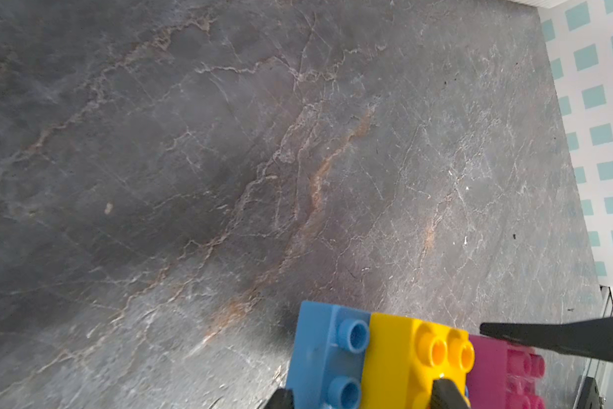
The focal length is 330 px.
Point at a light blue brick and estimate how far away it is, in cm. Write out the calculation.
Pixel: (331, 338)
Opposite edges: (291, 357), (362, 368)
Apparent size = √((362 - 291)² + (368 - 357)²) = 72 px
Real size ≈ 2.4 cm
Depth = focal length · real size / apparent size = 330 · 2.4 / 72 = 11.0 cm
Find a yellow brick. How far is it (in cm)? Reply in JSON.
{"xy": [418, 351], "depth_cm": 10.0}
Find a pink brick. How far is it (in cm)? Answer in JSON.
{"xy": [507, 405], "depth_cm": 13.7}
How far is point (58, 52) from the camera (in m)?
0.123
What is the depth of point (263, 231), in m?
0.172
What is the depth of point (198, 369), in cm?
14.6
